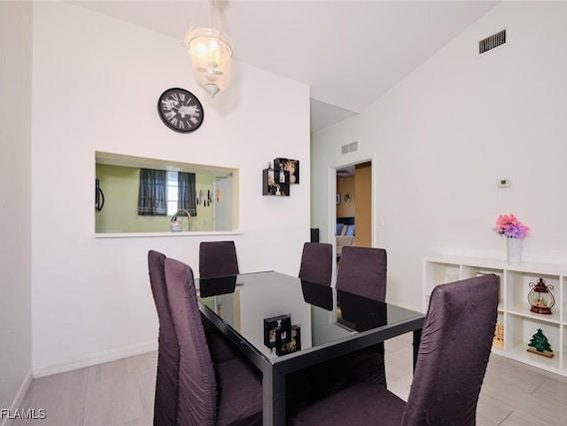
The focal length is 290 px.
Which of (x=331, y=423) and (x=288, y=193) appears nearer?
(x=331, y=423)

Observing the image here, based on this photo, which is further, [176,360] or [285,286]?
[285,286]

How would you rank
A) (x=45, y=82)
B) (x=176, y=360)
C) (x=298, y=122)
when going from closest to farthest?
(x=176, y=360) < (x=45, y=82) < (x=298, y=122)

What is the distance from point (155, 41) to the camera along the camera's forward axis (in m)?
2.75

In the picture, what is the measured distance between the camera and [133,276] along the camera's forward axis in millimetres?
2595

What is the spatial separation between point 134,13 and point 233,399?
3.05 m

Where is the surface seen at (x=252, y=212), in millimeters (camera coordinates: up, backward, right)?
(12, -3249, -340)

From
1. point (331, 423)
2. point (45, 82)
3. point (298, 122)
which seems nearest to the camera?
point (331, 423)

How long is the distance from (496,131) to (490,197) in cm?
66

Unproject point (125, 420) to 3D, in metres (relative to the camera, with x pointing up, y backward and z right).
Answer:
(-1.20, -1.71, -0.91)

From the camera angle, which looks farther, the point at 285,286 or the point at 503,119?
the point at 503,119

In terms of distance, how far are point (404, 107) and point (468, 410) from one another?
11.9 feet

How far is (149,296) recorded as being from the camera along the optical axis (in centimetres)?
266

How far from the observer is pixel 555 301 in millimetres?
2366

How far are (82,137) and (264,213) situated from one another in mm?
1805

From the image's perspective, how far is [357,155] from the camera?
4393 mm

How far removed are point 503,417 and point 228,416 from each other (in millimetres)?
1696

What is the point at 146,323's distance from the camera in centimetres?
265

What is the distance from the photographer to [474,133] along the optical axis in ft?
9.72

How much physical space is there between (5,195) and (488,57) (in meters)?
4.17

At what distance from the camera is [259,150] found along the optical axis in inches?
130

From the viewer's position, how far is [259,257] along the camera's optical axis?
3.27m

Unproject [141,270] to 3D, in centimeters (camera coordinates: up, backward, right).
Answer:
(-52, -264, -126)
